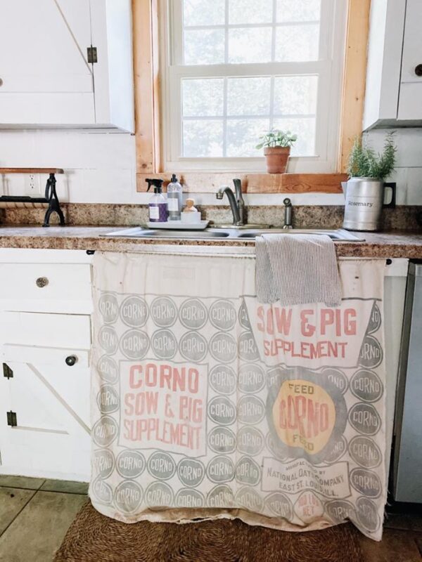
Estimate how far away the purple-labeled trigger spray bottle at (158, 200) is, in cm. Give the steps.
Edges: (155, 178), (159, 222)
True size ~ 20.5 cm
Size in the image = sqrt((159 - 155)**2 + (222 - 178)**2) = 44 px
Focal length ~ 380 px
Depth = focal length * true size / size in the image = 380 * 20.5 / 44 = 177.0 cm
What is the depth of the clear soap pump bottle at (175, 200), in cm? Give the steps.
Edges: (174, 174), (174, 220)
True size ~ 21.9 cm
Size in the image = 220 - 174 = 46 px
Depth = focal length * true size / size in the image = 380 * 21.9 / 46 = 180.9 cm
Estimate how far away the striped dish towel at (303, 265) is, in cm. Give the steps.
Edges: (255, 269), (338, 269)
True size ~ 25.8 cm
Size in the image = 338 - 255 = 83 px
Depth = focal length * true size / size in the image = 380 * 25.8 / 83 = 118.1 cm
